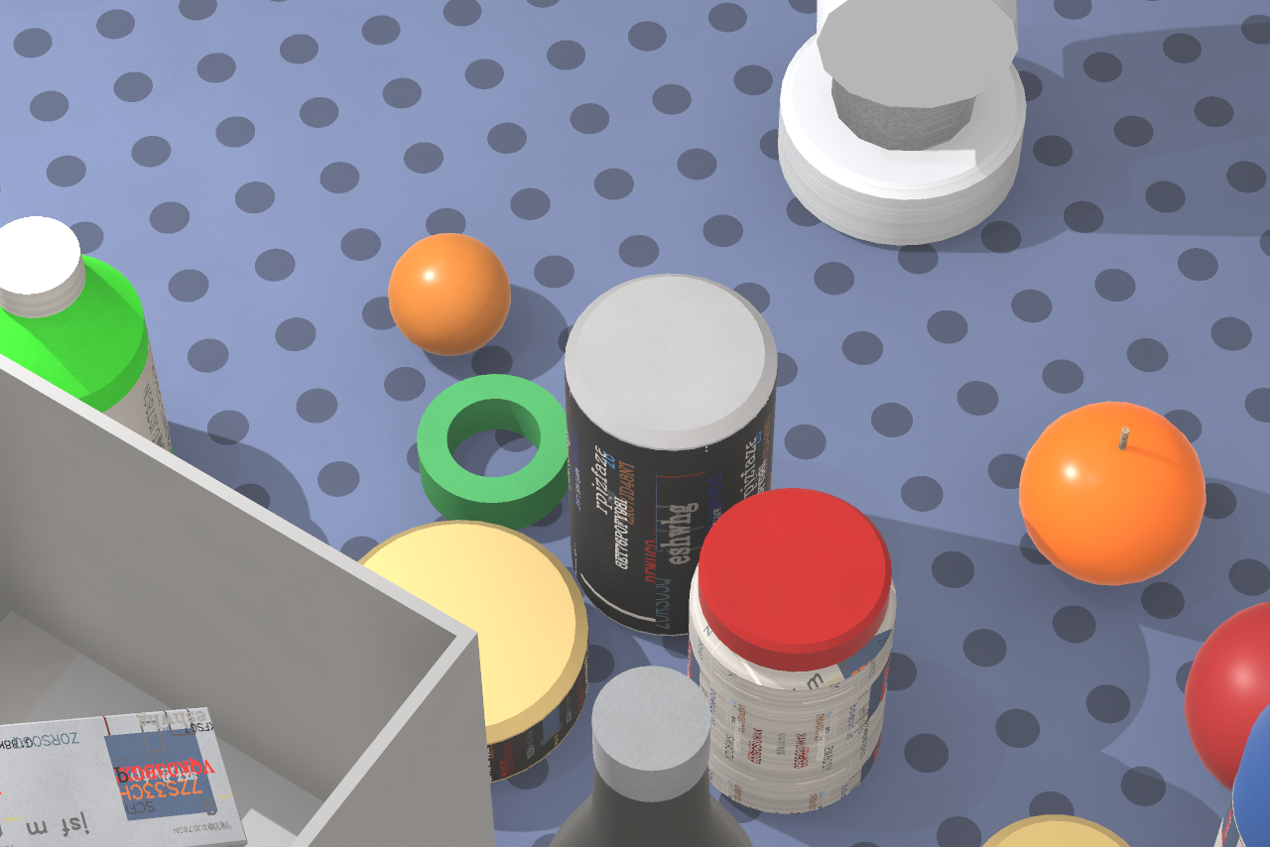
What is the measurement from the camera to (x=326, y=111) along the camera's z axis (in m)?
1.260

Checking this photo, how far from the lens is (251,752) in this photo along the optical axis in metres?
1.105

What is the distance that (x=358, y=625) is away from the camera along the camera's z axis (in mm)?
976

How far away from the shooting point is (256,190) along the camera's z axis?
124.0 centimetres

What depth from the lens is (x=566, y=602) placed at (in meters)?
1.104

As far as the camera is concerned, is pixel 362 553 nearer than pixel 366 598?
No

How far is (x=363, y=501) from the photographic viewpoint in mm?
1167

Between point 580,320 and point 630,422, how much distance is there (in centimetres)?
4.2

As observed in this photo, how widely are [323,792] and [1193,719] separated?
278 mm

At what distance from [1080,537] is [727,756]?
0.139 metres

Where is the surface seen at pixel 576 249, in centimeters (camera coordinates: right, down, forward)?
(-2.1, -6.3, 122.5)

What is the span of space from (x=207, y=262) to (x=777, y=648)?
313mm

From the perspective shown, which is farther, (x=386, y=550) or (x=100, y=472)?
(x=386, y=550)

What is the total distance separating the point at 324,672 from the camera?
1018 millimetres

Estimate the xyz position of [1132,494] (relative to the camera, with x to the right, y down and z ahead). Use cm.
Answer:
(16.1, 2.3, 110.4)

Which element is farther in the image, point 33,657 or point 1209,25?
point 1209,25

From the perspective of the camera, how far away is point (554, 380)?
3.917 ft

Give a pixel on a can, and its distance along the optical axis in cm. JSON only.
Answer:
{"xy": [662, 437], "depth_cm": 103.7}
